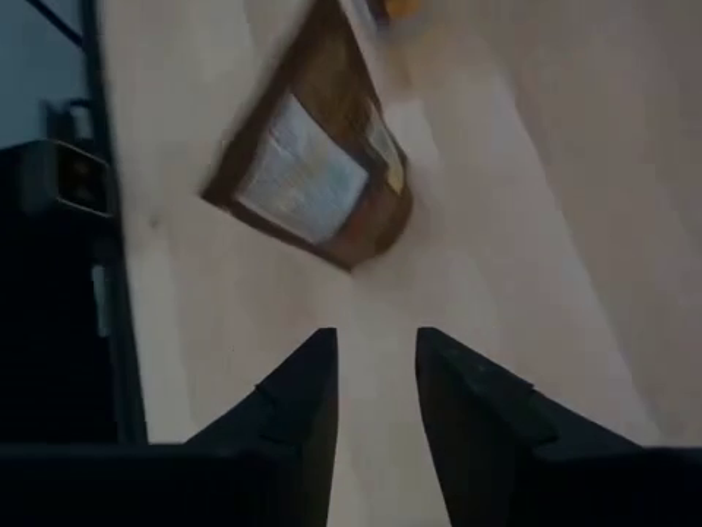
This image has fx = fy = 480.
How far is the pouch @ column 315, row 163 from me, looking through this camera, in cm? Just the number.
16.8
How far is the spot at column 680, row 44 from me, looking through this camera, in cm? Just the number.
22.6
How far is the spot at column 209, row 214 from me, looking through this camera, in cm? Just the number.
29.0
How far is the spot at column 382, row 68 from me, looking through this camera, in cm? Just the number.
27.3
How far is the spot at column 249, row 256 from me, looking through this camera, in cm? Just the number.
27.4
